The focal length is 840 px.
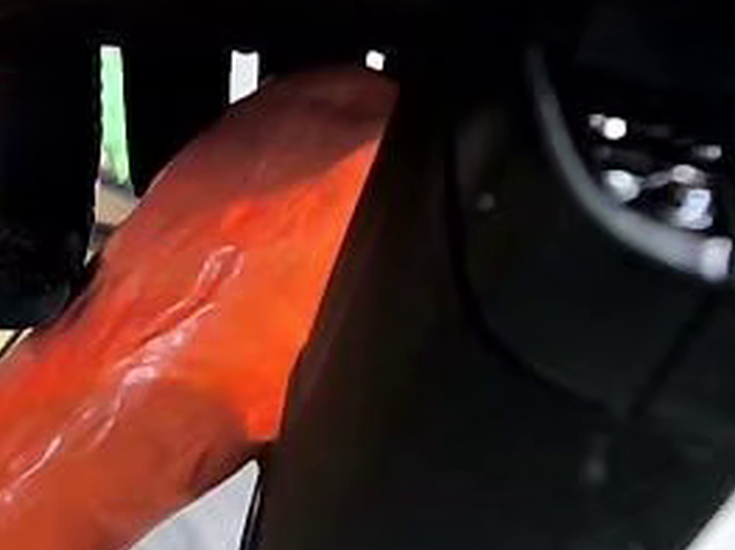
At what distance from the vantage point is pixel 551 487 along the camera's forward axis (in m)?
0.068

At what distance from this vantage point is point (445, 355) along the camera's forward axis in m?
0.067

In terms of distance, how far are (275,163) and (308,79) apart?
13 mm

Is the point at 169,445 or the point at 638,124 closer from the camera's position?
the point at 638,124

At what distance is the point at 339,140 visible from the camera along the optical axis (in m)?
0.108

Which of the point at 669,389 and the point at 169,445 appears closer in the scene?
the point at 669,389

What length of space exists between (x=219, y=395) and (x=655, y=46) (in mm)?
66

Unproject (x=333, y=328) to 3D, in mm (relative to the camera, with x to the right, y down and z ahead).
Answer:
(-3, 5, 78)

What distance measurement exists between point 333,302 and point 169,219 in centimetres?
4.1

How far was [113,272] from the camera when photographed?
0.365ft

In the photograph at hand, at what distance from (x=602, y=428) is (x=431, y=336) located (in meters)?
0.014

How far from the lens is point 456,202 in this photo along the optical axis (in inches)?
2.49

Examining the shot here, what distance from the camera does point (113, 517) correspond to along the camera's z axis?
10.5 cm

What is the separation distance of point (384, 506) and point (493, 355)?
0.063 feet

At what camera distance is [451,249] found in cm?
6.4

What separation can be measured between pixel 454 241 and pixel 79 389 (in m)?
0.061

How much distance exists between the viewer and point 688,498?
0.226 ft

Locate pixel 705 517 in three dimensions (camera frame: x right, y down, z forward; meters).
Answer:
(0.026, 0.019, 0.072)

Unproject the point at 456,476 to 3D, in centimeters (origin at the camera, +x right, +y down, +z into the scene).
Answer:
(0.7, 1.6, 7.0)

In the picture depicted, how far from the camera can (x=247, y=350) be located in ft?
0.345
